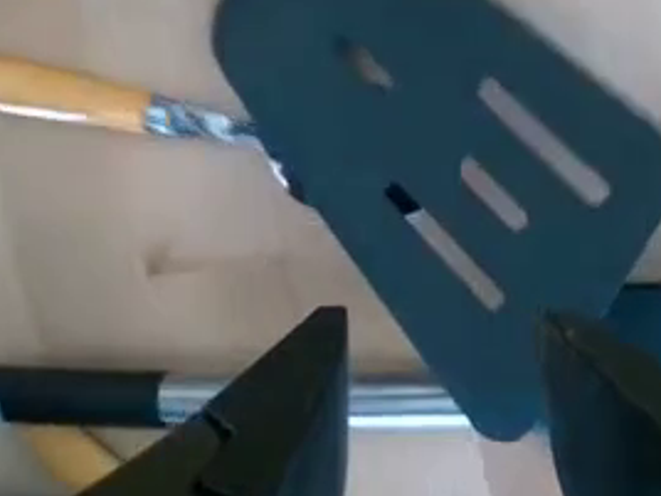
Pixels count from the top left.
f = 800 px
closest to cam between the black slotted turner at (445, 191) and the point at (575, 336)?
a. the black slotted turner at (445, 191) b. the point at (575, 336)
b.
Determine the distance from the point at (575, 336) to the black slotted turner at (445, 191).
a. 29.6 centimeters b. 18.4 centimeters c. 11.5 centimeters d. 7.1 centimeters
c.
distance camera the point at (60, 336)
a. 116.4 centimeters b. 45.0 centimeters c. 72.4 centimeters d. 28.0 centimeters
d.
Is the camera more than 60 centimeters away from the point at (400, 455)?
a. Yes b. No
b.
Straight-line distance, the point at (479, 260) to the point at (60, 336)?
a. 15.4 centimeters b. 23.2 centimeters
a.
